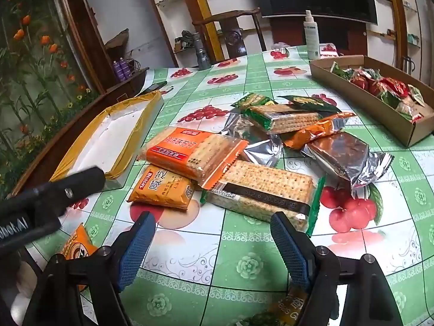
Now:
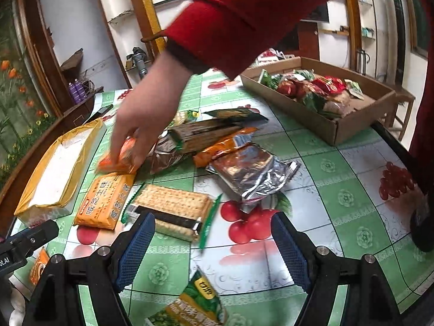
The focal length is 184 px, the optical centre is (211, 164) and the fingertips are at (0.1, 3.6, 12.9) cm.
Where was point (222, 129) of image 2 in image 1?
[305, 113]
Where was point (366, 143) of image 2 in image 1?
[429, 149]
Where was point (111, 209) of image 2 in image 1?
[187, 185]
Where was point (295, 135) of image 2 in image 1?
[373, 130]
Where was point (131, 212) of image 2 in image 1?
[217, 190]
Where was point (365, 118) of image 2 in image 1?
[430, 124]
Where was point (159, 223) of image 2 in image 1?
[259, 205]
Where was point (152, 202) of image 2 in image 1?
[246, 180]
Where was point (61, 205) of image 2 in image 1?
[112, 176]
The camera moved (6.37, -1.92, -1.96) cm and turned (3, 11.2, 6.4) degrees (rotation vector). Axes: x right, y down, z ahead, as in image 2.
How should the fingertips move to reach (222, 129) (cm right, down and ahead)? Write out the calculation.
Same point in image 1: (305, 113)
Lens distortion: too large to triangulate
Depth ≈ 23.7 cm
Right of the camera = (x - centre x) * depth / focal length = (222 - 211) * 23.7 / 184 = 1.4 cm
Down from the camera = (y - centre y) * depth / focal length = (129 - 164) * 23.7 / 184 = -4.5 cm
From the fingertips = (right, down, depth) - fingertips = (1.4, -4.5, 23.7) - (0.1, 3.6, 12.9) = (1.3, -8.1, 10.8) cm
If I closed now, would that point be between the fingertips? no
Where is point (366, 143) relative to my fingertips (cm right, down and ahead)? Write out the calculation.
Same point in image 1: (429, 149)
Lens distortion: too large to triangulate
Depth ≈ 19.4 cm
Right of the camera ≈ 22.4 cm
Down from the camera ≈ -3.0 cm
From the fingertips = (right, down, depth) - fingertips = (22.4, -3.0, 19.4) - (0.1, 3.6, 12.9) = (22.3, -6.6, 6.5) cm
If I closed now, would that point be between the fingertips? no
